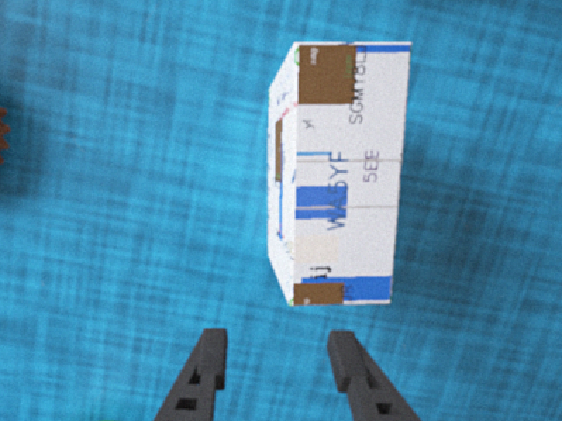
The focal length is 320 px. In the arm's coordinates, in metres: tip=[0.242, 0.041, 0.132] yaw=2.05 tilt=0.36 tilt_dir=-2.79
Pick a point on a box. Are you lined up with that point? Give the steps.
Box: pixel (337, 171)
Where the gripper would land: (258, 266)
Gap right in the picture ≈ 0.016 m
Gap up in the picture ≈ 0.049 m
Picture right, in the arm's axes = (cos(yaw), sin(yaw)) = (cos(2.05), sin(2.05)) = (-0.461, 0.887)
Picture up, in the arm's axes = (-sin(yaw), cos(yaw)) = (-0.887, -0.461)
Move = gap right × picture right + gap up × picture up = 0.016 × (-0.461, 0.887) + 0.049 × (-0.887, -0.461) = (-0.051, -0.008) m
Goal = tip + move = (0.242, 0.041) + (-0.051, -0.008) = (0.191, 0.033) m
Distance to move = √((-0.051)² + (-0.008)²) = 0.052 m
Lined up (within 0.02 m)? 0.052 ≥ 0.02, so no
